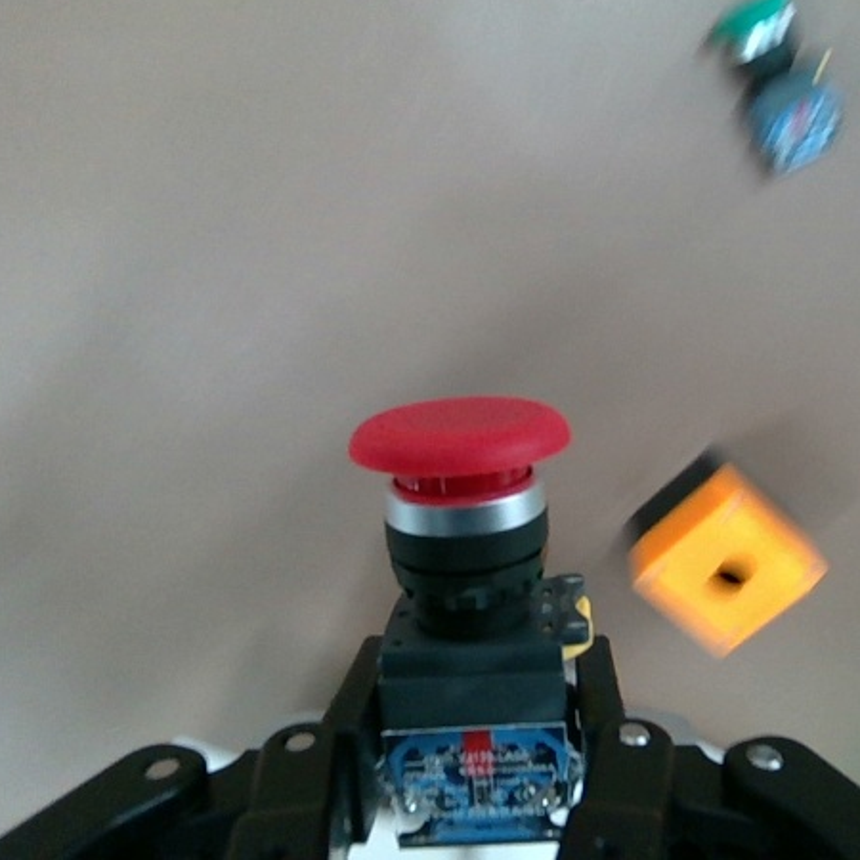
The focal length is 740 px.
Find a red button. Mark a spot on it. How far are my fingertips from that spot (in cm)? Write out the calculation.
Where the fingertips would meet: at (485, 673), depth ≈ 16.4 cm
Red button: at (457, 446), depth ≈ 13.2 cm
Forward = object depth − fingertip depth = 13.2 − 16.4 = -3.2 cm
Right of the fingertips ≈ -0.3 cm
Down from the fingertips ≈ -5.2 cm
Distance = √(forward² + right² + down²) = √((-3.2)² + (-0.3)² + (-5.2)²) = 6.1 cm
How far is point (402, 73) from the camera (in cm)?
38.2
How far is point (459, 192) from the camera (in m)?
0.40
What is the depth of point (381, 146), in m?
0.40
